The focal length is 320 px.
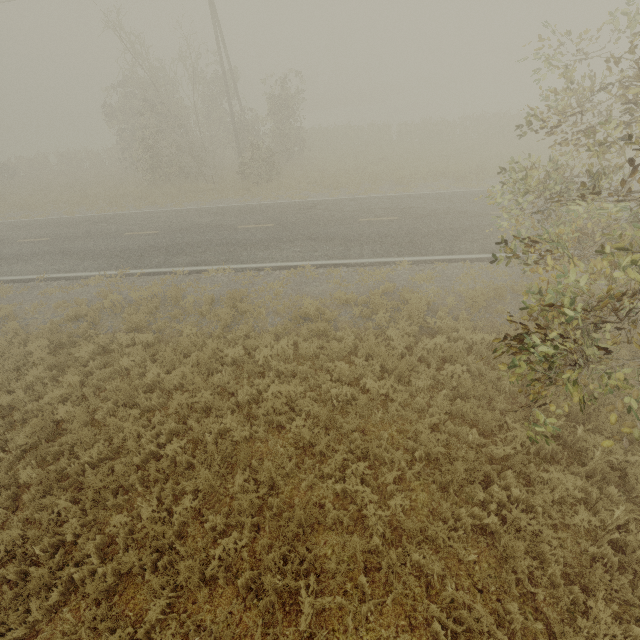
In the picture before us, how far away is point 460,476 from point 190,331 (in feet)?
25.3

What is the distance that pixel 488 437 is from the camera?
6.75 m

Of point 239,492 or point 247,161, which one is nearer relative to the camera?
point 239,492

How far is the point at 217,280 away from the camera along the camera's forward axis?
486 inches

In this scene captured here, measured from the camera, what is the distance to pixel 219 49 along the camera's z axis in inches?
780

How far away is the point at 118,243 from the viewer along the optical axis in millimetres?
15227

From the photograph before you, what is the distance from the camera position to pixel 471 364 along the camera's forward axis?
7.95 meters

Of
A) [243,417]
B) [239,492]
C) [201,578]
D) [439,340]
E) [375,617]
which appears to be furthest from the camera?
[439,340]

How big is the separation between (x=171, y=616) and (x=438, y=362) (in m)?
7.13

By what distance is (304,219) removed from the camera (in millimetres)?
15602

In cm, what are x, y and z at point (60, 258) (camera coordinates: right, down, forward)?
(-1179, -279, 1454)

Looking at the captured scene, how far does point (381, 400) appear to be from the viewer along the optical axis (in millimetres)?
7695

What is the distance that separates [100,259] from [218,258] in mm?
5537

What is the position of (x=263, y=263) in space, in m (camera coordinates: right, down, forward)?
(-2.25, -2.25, 12.74)

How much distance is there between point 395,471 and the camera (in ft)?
20.3

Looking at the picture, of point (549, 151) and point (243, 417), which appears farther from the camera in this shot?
point (549, 151)

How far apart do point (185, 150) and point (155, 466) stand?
866 inches

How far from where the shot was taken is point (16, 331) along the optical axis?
1052cm

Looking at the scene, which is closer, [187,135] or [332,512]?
[332,512]

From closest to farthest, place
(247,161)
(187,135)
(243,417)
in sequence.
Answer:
(243,417), (247,161), (187,135)

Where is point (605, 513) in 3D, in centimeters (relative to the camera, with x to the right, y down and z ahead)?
(473, 320, 530)

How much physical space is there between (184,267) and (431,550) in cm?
1222
